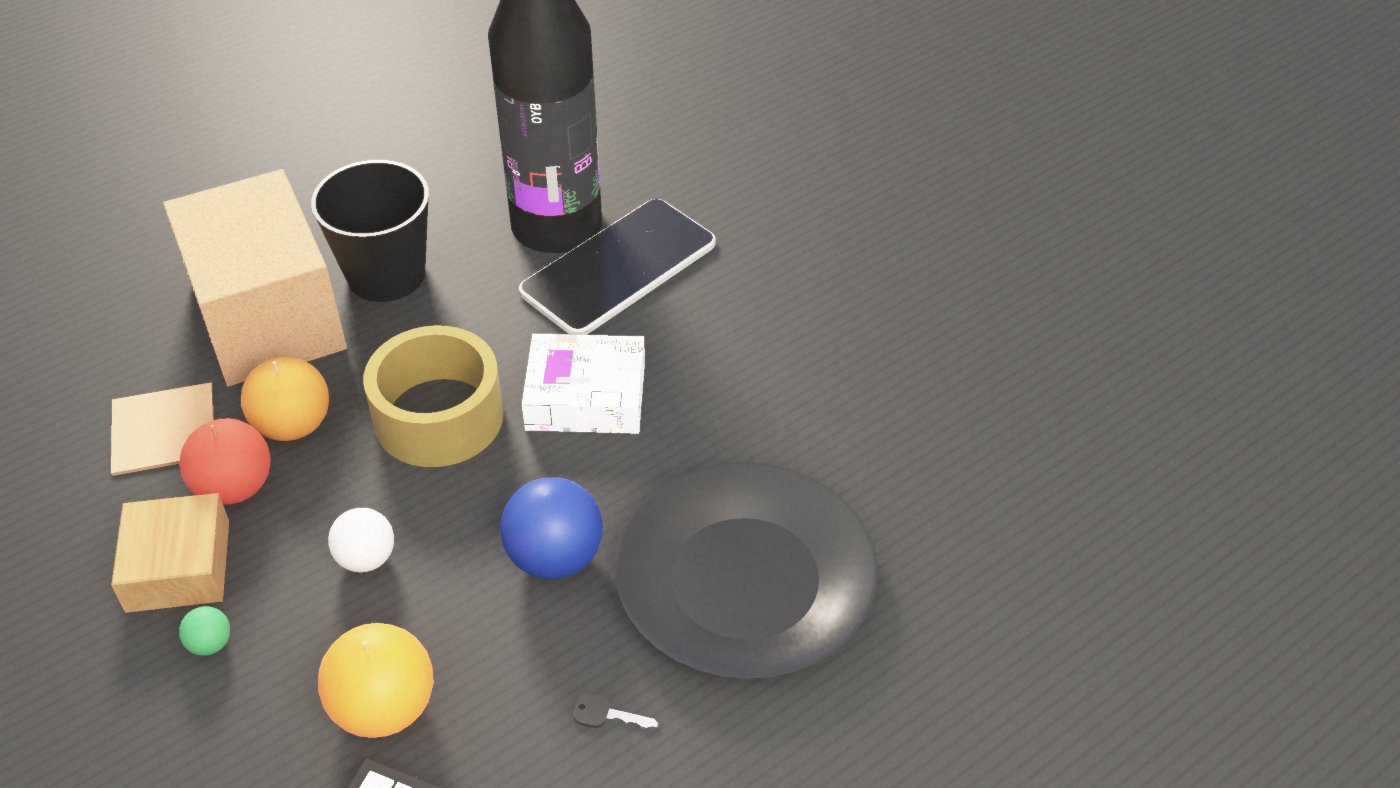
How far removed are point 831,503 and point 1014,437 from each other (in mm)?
158

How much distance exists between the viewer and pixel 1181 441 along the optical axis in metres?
1.087

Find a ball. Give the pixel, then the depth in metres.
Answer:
[361, 540], 0.978 metres

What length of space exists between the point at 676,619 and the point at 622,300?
0.298m

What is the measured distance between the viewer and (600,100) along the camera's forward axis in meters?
1.353

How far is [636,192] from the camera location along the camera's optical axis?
1.268 m

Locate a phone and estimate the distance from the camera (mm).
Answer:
(616,267), 1195 mm

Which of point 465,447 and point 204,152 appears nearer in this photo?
point 465,447

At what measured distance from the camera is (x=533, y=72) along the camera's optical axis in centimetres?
108.5

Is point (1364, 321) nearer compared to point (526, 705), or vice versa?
point (526, 705)

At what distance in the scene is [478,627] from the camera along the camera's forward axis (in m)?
0.978

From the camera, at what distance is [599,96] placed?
53.41 inches

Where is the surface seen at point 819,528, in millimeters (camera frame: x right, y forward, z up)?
(82, 1020, -92)

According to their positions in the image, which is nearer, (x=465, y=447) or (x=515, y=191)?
(x=465, y=447)

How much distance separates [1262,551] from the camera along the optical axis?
1021mm

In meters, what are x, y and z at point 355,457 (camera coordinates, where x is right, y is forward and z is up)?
(-0.247, 1.074, -0.046)

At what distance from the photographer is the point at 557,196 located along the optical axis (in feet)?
3.850

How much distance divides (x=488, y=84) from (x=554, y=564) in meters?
0.572

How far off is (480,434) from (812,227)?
347 millimetres
